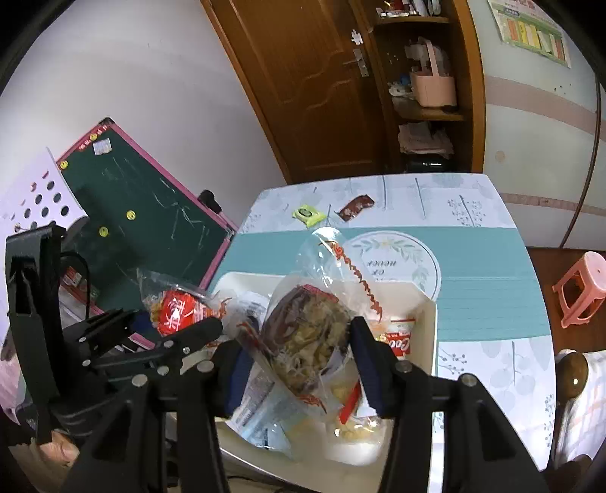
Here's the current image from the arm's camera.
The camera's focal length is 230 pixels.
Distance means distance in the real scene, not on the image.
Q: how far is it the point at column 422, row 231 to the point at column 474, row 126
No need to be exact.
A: 62 cm.
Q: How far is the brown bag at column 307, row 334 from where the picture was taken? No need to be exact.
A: 10 cm.
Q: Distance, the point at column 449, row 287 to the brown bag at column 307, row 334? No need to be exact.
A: 31 cm.
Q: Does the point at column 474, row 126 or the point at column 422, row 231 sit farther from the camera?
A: The point at column 474, row 126.
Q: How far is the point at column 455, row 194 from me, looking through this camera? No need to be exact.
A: 42 cm.
